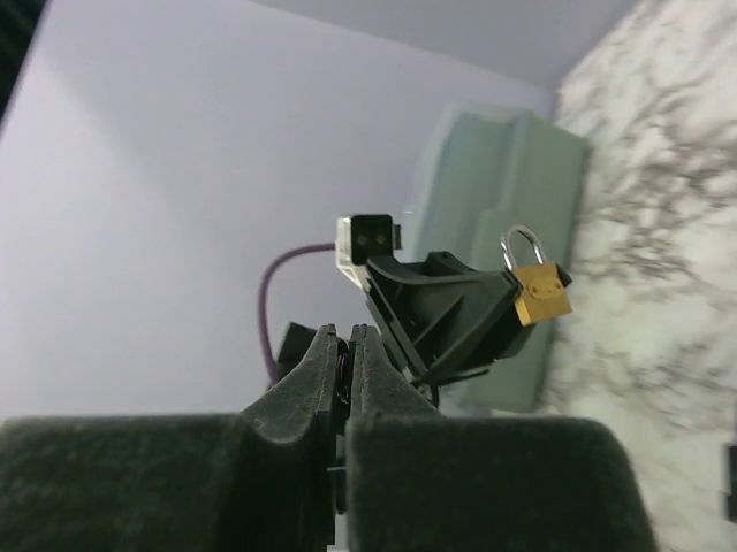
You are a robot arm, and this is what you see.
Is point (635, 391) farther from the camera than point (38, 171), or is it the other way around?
Point (38, 171).
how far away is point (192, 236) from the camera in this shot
764mm.
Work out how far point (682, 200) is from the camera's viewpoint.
428mm.
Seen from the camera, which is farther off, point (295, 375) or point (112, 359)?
Point (112, 359).
